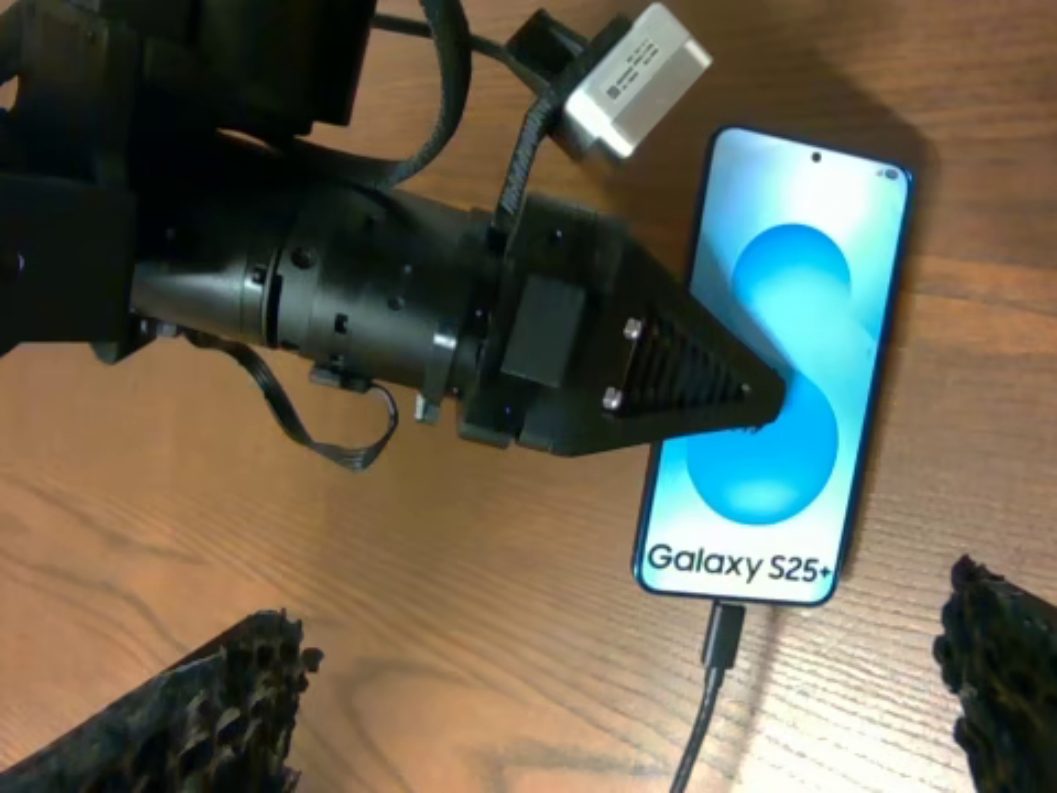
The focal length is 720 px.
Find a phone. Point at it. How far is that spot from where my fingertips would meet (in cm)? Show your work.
Where the fingertips would meet: pixel (590, 656), depth ≈ 9.5 cm
Phone: pixel (754, 487), depth ≈ 24.6 cm
Ahead = object depth - fingertip depth = 24.6 - 9.5 = 15.1 cm
Right of the fingertips ≈ 5.6 cm
Down from the fingertips ≈ -0.2 cm
Straight-line distance = √(ahead² + right² + down²) = √(15.1² + 5.6² + (-0.2)²) = 16.1 cm
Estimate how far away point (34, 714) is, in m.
0.610
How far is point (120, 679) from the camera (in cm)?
53.9
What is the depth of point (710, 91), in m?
0.311
